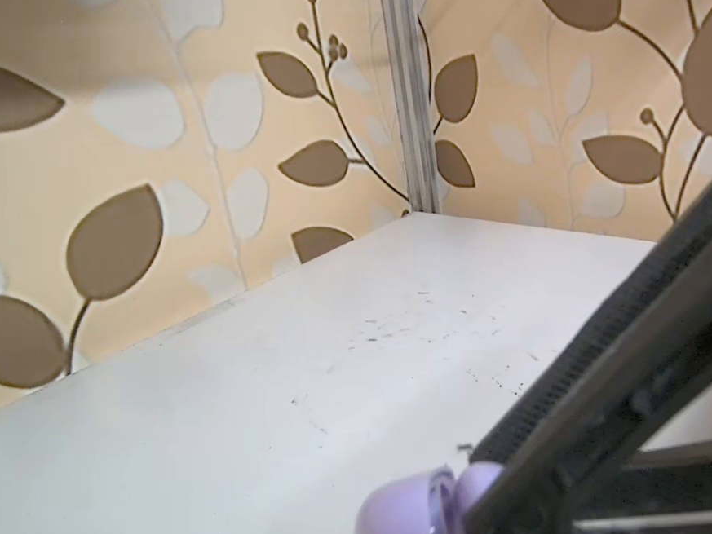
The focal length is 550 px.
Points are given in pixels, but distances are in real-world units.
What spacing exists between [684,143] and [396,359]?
0.440 m

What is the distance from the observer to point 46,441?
18.94 inches

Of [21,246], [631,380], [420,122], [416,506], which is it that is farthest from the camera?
[420,122]

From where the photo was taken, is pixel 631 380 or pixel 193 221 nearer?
pixel 631 380

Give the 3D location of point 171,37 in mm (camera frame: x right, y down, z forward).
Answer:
(-165, -206, 646)

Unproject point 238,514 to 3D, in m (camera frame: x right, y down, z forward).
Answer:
(-0.067, 0.141, 0.350)

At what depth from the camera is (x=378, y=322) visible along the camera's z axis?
1.788 ft

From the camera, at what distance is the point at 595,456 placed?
0.066m

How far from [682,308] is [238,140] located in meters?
0.675

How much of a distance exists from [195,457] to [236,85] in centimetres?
41.7

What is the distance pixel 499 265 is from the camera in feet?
2.018

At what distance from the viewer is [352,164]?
81.9 cm

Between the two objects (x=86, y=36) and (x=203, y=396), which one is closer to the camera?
(x=203, y=396)

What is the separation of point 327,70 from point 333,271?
0.252 metres

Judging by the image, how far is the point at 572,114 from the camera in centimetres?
70.3

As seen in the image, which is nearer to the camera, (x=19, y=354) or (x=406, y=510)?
(x=406, y=510)

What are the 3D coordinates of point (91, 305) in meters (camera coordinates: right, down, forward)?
(-0.237, 0.040, 0.615)

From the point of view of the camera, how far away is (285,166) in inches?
29.39

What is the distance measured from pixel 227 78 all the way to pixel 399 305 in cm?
30.4

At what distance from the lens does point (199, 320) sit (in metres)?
0.634

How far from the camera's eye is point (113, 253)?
24.63 inches

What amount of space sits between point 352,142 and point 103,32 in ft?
0.991

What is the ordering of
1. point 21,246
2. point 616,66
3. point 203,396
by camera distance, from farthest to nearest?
point 616,66 → point 21,246 → point 203,396
